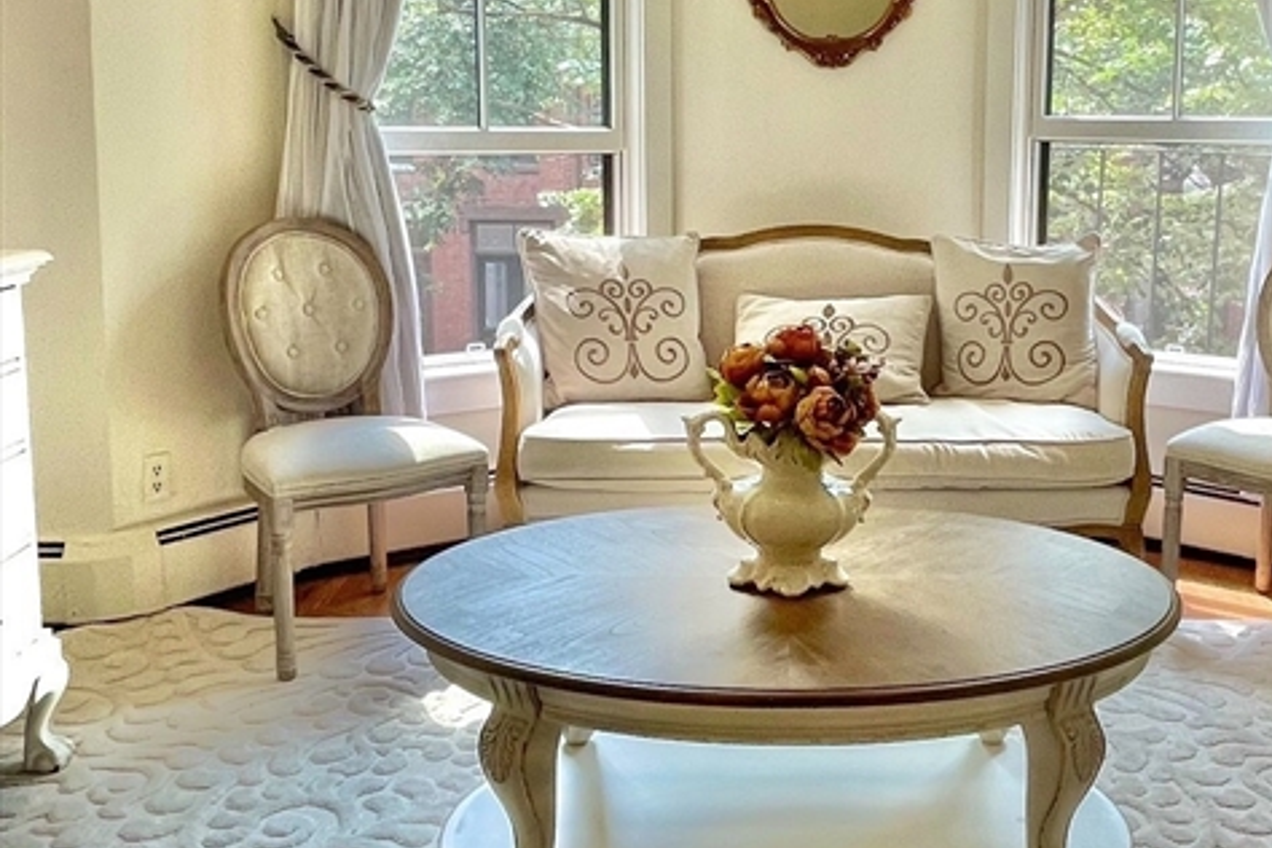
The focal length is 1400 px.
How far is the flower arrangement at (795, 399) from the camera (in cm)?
218.8
